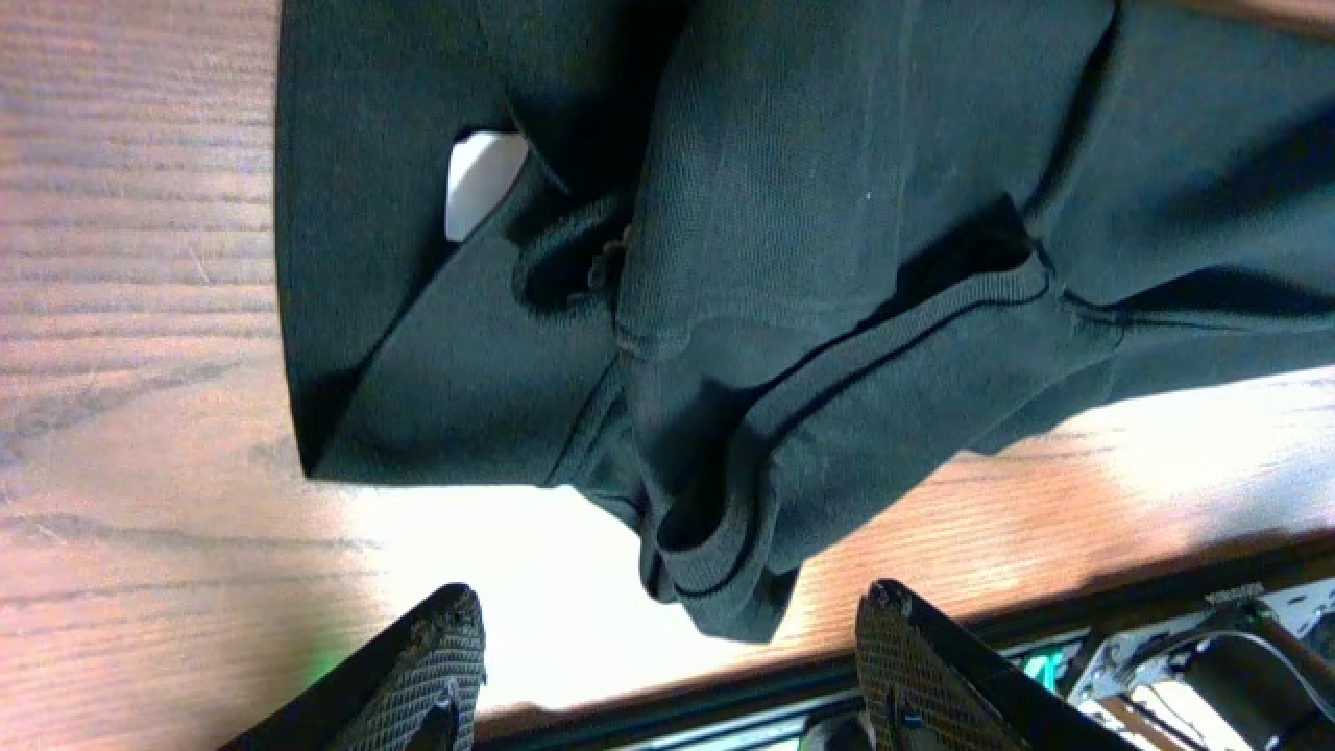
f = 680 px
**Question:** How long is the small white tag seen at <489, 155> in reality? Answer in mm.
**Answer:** approximately 22 millimetres

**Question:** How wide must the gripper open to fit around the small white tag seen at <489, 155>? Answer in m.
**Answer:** approximately 0.015 metres

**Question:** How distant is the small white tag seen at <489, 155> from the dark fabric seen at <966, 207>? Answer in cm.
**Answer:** approximately 15.2 centimetres

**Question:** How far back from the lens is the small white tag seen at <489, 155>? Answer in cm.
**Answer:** approximately 17.2 centimetres

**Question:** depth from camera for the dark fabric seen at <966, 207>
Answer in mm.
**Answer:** approximately 222 millimetres

